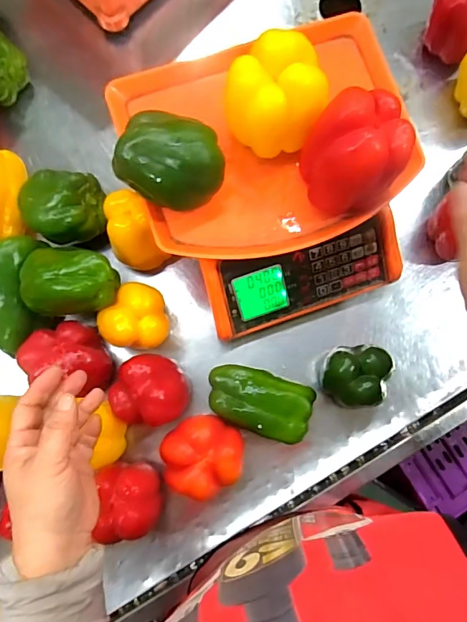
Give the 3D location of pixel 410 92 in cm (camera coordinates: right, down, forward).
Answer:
(23.8, -29.1, 59.3)

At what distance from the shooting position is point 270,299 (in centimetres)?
50.8

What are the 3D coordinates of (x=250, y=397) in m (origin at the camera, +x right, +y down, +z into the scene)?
(0.019, 0.093, 0.460)

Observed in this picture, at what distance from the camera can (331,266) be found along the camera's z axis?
0.503 m

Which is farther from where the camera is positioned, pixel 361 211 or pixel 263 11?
pixel 263 11

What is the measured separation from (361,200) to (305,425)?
0.239 meters

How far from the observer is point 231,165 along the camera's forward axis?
45.3cm

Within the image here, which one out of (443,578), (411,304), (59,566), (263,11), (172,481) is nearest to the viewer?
(443,578)

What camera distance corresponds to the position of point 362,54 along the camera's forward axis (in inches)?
18.72

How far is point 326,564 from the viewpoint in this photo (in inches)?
9.45

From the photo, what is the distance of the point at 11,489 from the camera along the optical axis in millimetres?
337

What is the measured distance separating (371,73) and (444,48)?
0.189 meters

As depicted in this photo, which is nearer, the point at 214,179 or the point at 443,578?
the point at 443,578

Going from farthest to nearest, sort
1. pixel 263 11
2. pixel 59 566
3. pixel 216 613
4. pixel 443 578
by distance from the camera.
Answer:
pixel 263 11 → pixel 59 566 → pixel 216 613 → pixel 443 578

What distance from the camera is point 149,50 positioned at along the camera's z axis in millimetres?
668

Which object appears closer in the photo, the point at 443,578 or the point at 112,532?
the point at 443,578

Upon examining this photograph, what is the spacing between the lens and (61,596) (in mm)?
313

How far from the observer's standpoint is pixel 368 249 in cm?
50.2

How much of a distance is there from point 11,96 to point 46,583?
1.777ft

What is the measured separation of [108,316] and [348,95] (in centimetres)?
30.4

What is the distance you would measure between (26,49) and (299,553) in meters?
0.684

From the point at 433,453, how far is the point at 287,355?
0.402 metres

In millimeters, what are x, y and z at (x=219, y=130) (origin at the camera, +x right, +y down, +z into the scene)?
(-13, -183, 463)
